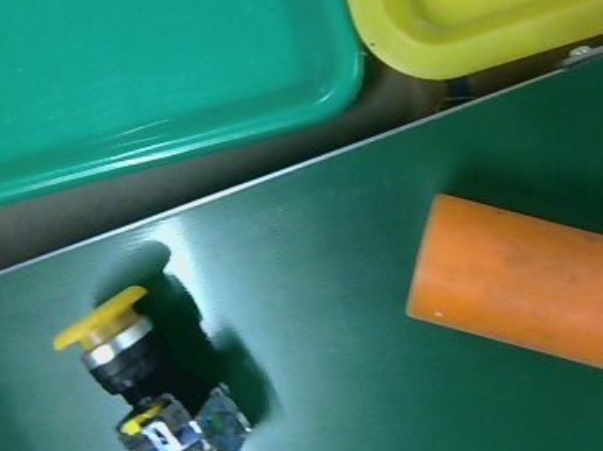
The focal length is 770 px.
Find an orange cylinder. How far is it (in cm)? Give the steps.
Position in the image: (562, 290)
Edge pixels: (523, 345), (555, 224)
Span in pixels = sqrt((555 - 523)^2 + (345 - 224)^2) = 125 px
Actual span: about 4.2 cm
Depth = focal length * actual span / span in pixels = 770 * 4.2 / 125 = 25.9 cm
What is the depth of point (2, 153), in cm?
36.9
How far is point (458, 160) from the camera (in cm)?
28.7
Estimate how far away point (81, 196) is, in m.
0.371
